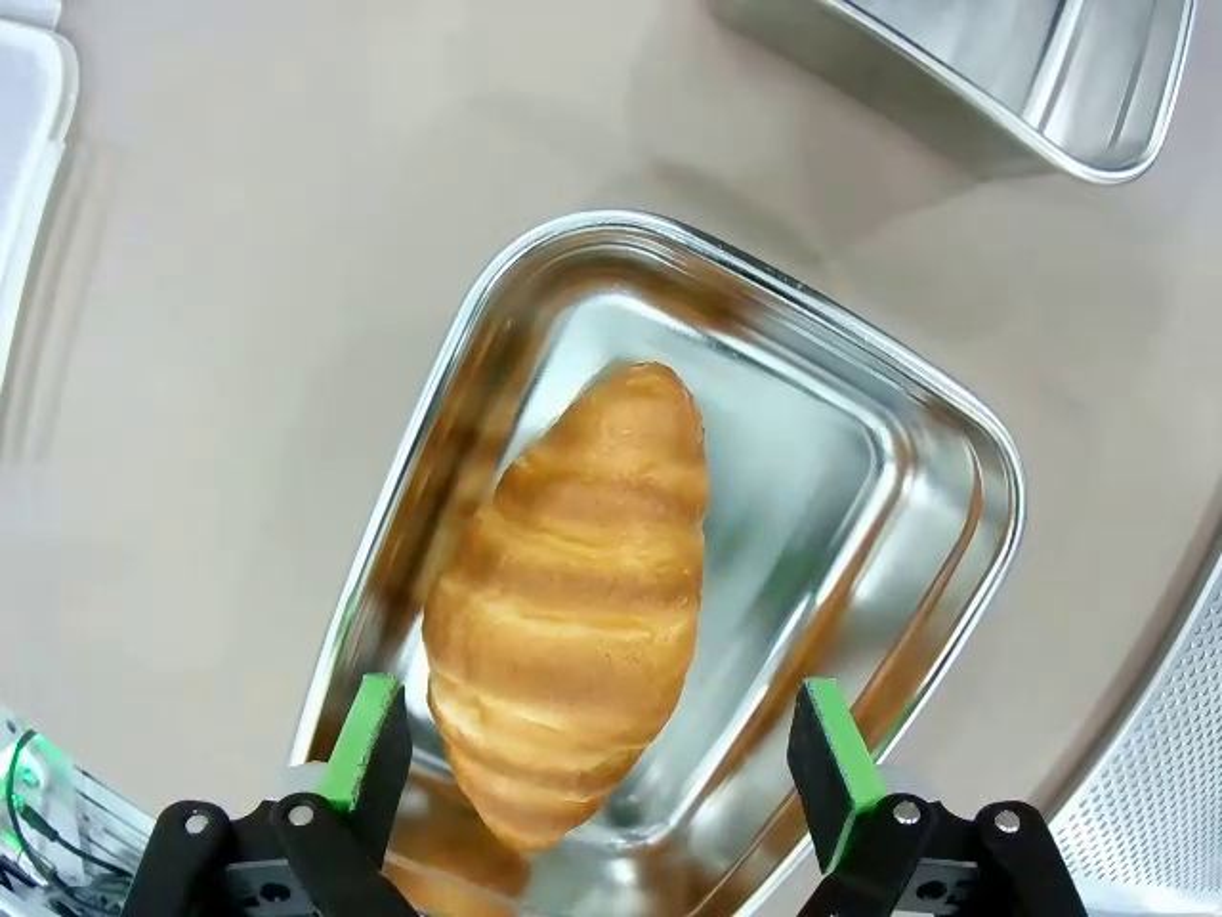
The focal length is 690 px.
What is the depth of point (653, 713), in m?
0.161
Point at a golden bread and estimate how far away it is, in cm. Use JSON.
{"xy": [575, 595], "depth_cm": 15.3}
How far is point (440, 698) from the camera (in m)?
0.166
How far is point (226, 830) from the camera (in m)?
0.078
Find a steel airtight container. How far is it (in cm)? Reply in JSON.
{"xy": [917, 497], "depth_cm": 16.7}
